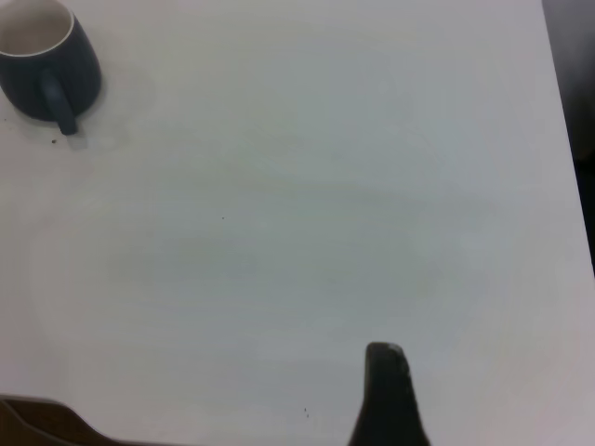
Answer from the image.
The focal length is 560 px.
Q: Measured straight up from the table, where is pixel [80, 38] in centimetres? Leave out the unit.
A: 6.7
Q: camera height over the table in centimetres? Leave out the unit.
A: 46.0
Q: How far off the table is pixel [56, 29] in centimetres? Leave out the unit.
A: 6.8
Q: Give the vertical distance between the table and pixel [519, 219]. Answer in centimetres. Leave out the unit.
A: 0.0
